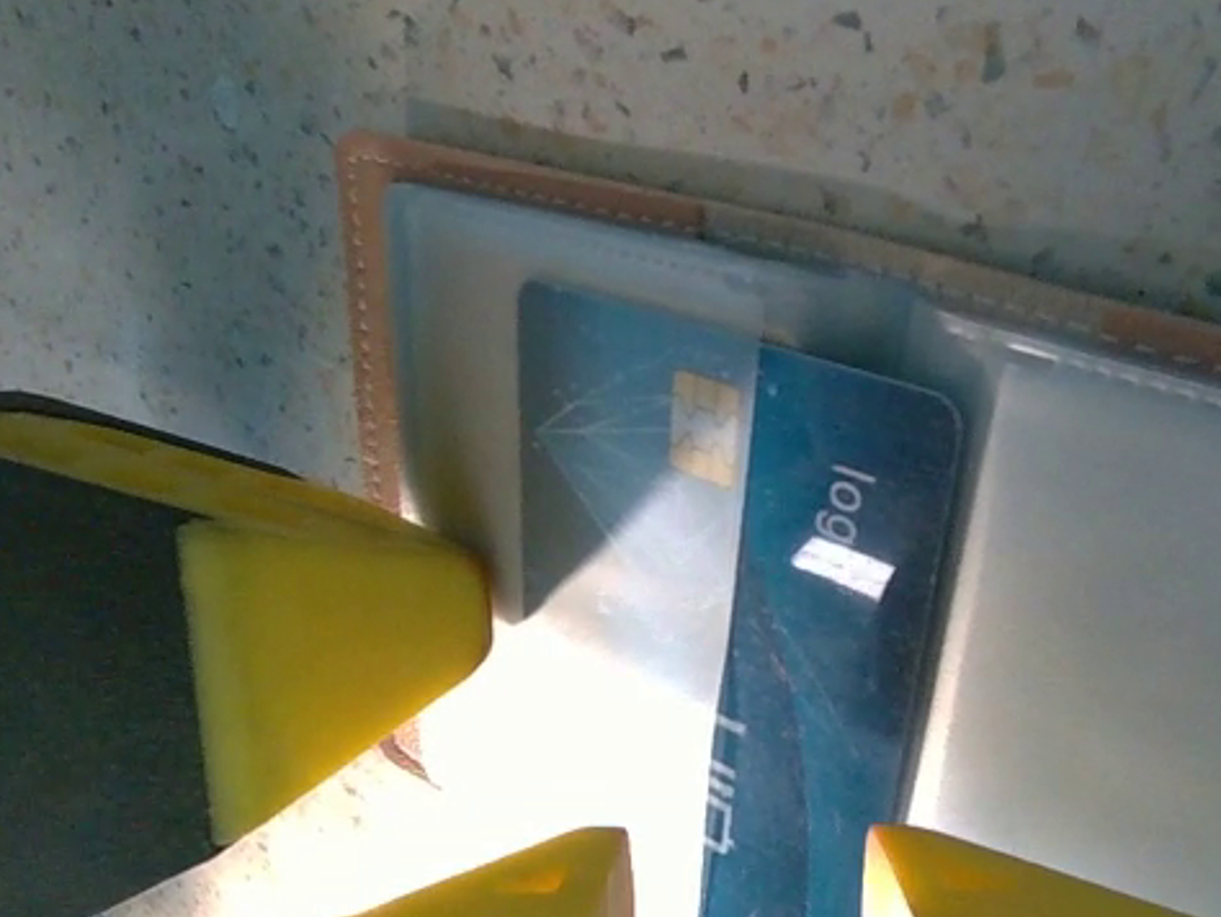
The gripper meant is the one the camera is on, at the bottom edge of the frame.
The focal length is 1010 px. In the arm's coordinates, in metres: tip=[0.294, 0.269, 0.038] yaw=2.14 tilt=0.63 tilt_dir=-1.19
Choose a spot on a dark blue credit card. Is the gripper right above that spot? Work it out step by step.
Dark blue credit card: at (851, 467)
Spot straight below the gripper: (850, 775)
Error right in the image ≈ 0.000 m
Error up in the image ≈ 0.035 m
Image right, in the arm's axes = (cos(yaw), sin(yaw)) = (cos(2.14), sin(2.14)) = (-0.539, 0.842)
Image up, in the arm's axes = (-sin(yaw), cos(yaw)) = (-0.842, -0.539)
Move = error right × image right + error up × image up = 0.000 × (-0.539, 0.842) + 0.035 × (-0.842, -0.539) = (-0.029, -0.019) m
New position = tip + move = (0.294, 0.269) + (-0.029, -0.019) = (0.265, 0.250) m
Distance to move = √((-0.029)² + (-0.019)²) = 0.035 m
Lined up (within 0.02 m)? 0.035 ≥ 0.02, so no
